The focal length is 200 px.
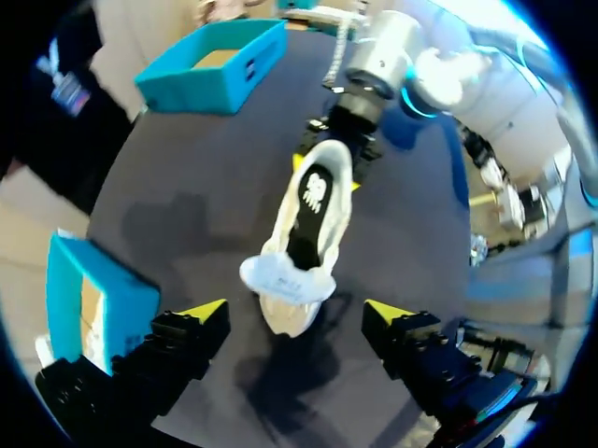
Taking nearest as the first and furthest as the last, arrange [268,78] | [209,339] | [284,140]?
[209,339] < [284,140] < [268,78]

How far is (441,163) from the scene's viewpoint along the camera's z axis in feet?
1.321

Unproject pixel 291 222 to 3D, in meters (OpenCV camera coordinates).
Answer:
(-0.007, -0.007, 0.244)

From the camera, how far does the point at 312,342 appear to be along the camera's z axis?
29.5 cm

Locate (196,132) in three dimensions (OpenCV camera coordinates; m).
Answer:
(-0.234, -0.224, 0.378)

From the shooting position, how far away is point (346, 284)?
12.68 inches

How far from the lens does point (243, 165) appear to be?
362 millimetres

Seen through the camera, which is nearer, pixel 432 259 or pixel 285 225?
pixel 285 225

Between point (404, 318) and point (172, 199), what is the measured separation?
41.2 cm

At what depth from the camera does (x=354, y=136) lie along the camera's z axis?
28.3 cm

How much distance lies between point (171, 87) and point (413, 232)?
62.6cm

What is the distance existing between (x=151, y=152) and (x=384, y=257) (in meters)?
0.570

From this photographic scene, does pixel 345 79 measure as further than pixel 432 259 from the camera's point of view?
Yes

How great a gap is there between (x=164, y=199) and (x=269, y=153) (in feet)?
0.775

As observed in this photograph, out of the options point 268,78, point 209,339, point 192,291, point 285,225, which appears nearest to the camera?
point 209,339

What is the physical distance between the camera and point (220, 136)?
1.235 feet

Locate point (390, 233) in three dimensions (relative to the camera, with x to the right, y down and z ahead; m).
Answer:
(0.176, 0.010, 0.348)

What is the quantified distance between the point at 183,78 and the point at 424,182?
23.11 inches

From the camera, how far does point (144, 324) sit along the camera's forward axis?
9.61 inches

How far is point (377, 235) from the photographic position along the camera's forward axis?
0.345 m

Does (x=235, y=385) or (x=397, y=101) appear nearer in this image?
(x=235, y=385)

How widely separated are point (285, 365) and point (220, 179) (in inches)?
14.24

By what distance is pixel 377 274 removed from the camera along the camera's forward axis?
1.078 feet
